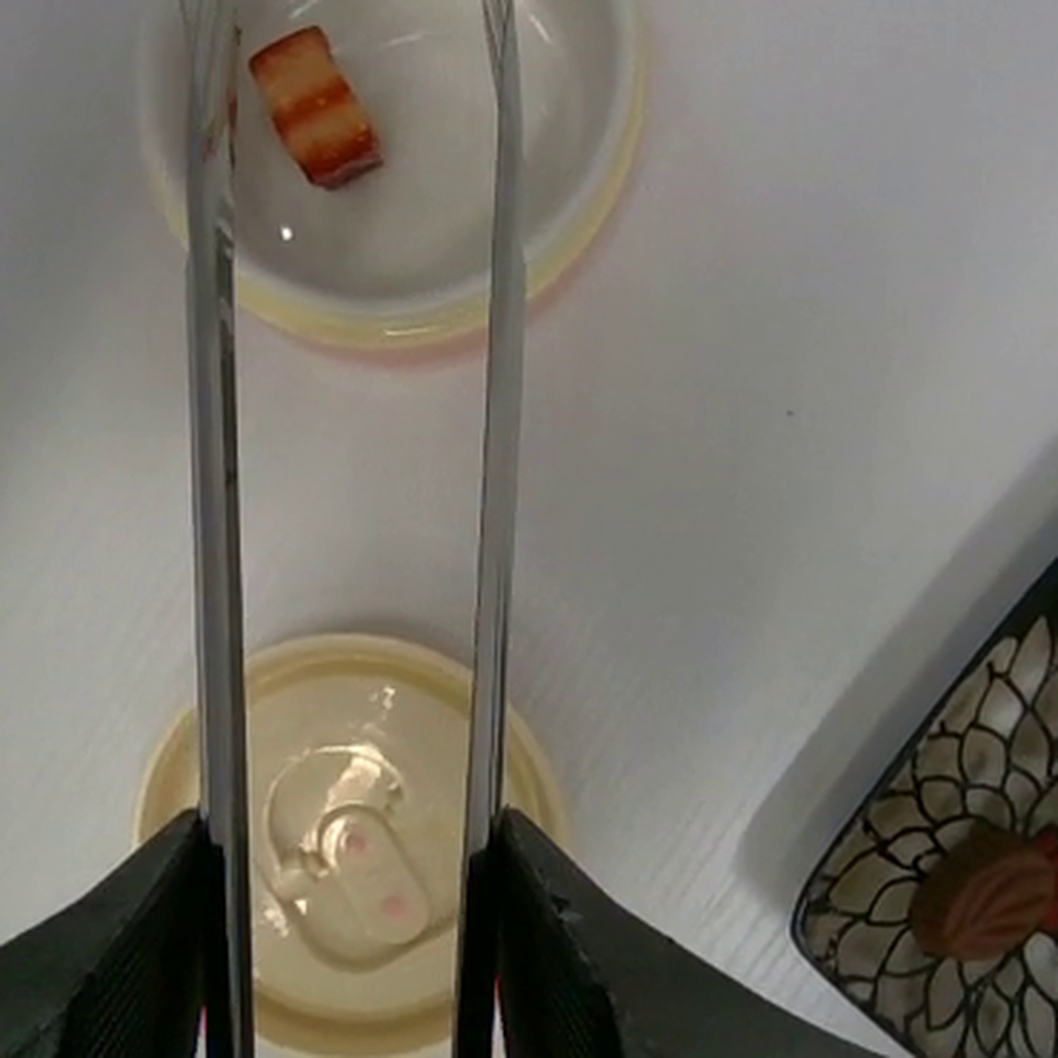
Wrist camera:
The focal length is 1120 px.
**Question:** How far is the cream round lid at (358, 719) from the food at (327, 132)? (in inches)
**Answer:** Close to 6in.

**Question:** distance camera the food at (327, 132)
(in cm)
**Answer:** 26cm.

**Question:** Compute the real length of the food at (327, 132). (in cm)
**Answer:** It measures roughly 4cm.

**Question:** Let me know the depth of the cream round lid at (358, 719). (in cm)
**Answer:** Looks like 30cm.

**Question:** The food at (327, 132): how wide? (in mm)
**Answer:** I'd estimate 19mm.

